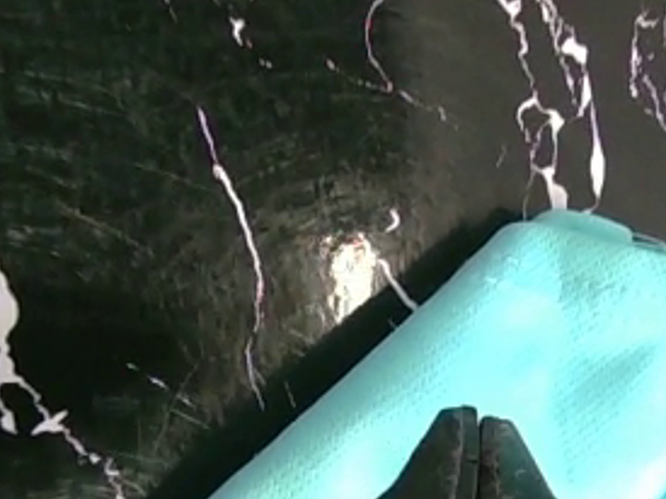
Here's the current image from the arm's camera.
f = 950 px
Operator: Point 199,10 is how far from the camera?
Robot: That's 6.6 inches.
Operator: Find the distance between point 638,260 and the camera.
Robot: 7.3 inches, roughly.
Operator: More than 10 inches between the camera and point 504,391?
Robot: no
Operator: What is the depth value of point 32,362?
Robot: It's about 6.2 inches away.
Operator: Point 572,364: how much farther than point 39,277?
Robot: 1.2 inches behind.
